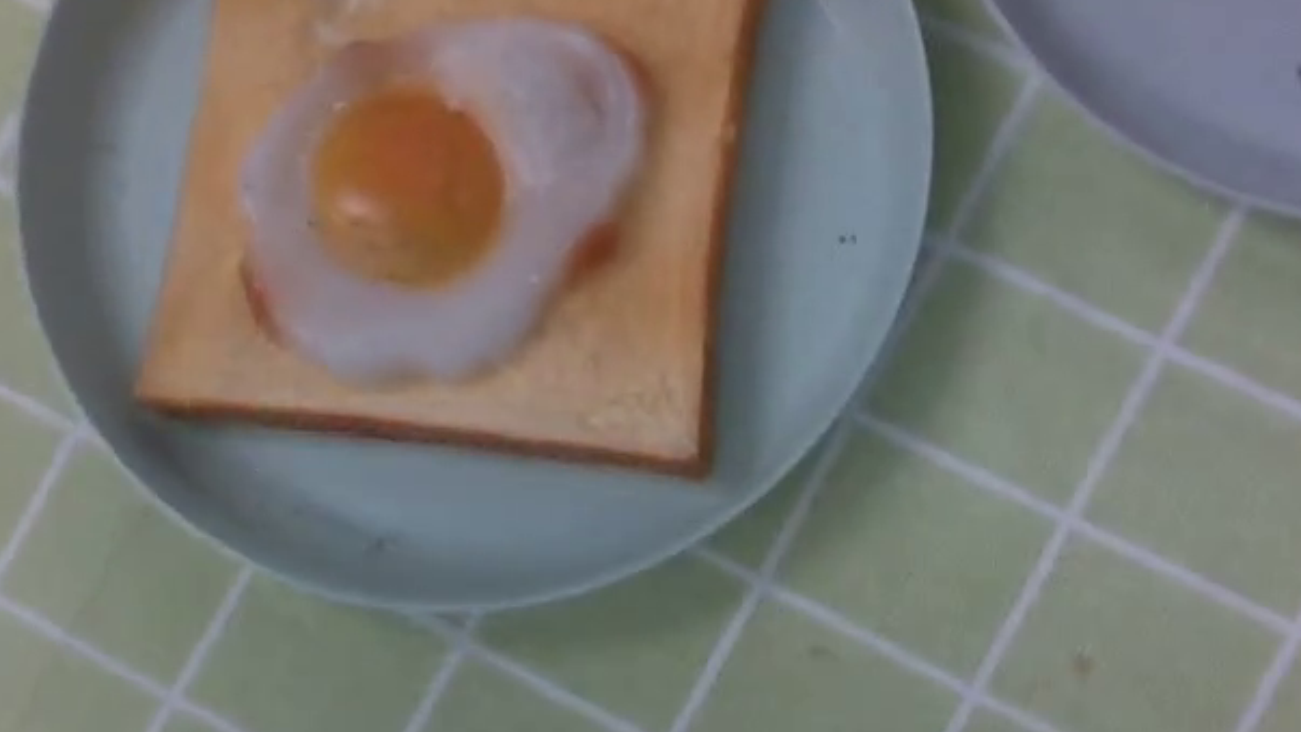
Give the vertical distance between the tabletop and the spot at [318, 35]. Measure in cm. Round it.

2 centimeters

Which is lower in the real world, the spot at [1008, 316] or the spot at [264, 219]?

The spot at [1008, 316]

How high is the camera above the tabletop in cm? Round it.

39 centimeters

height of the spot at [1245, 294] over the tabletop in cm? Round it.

0 centimeters

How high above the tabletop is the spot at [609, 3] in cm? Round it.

2 centimeters

